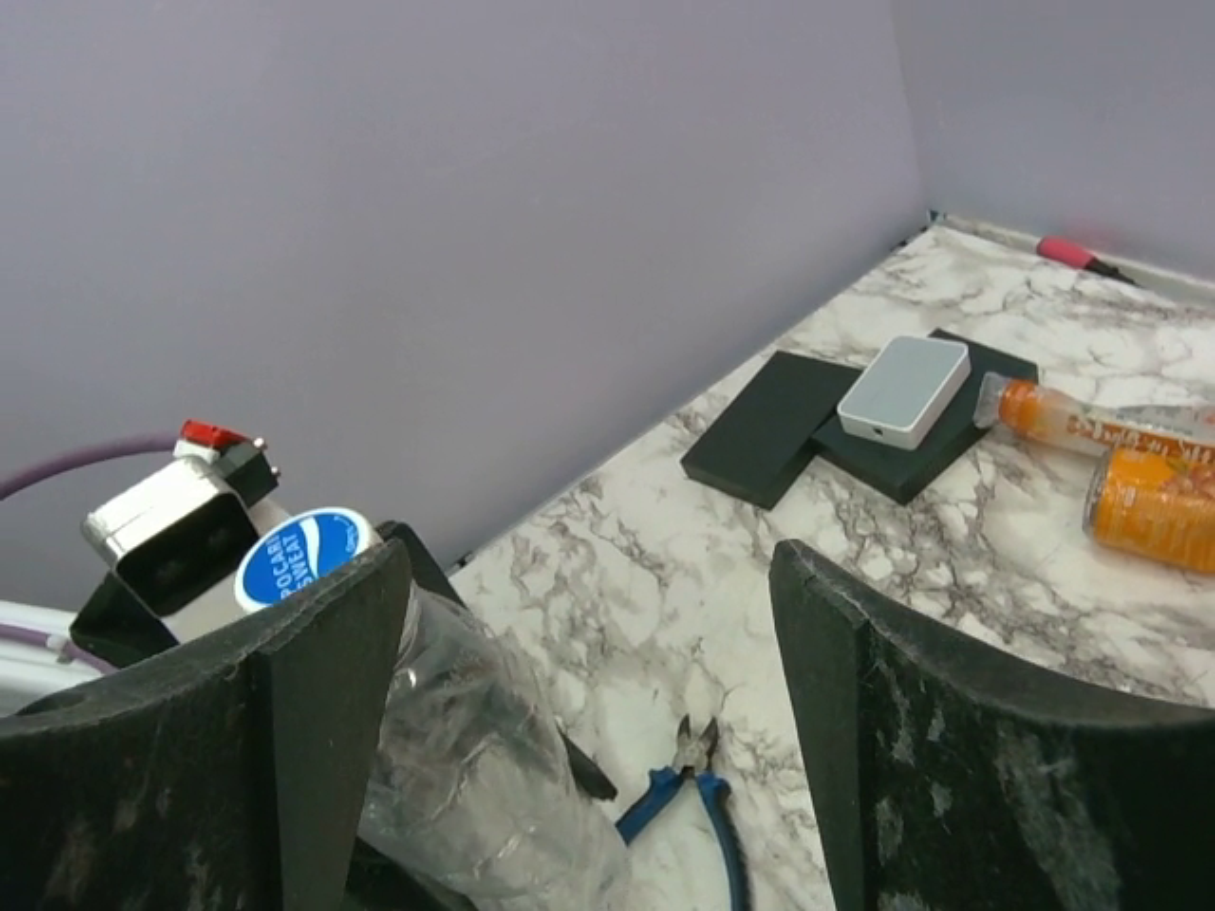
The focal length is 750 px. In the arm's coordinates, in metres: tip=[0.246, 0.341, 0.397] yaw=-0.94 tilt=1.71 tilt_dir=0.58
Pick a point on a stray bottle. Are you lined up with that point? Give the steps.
Stray bottle: pixel (1149, 507)
Going straight down, the gripper lands: below the picture
Offset right in the picture ≈ 0.219 m
Offset up in the picture ≈ 0.219 m
Picture right, in the arm's axes = (cos(yaw), sin(yaw)) = (cos(-0.94), sin(-0.94)) = (0.590, -0.808)
Picture up, in the arm's axes = (-sin(yaw), cos(yaw)) = (0.808, 0.590)
Move = offset right × picture right + offset up × picture up = 0.219 × (0.590, -0.808) + 0.219 × (0.808, 0.590) = (0.306, -0.048) m
Target = tip + move = (0.246, 0.341) + (0.306, -0.048) = (0.552, 0.293) m
Distance to move = √(0.306² + (-0.048)²) = 0.310 m
Lined up (within 0.02 m)? 0.310 ≥ 0.02, so no
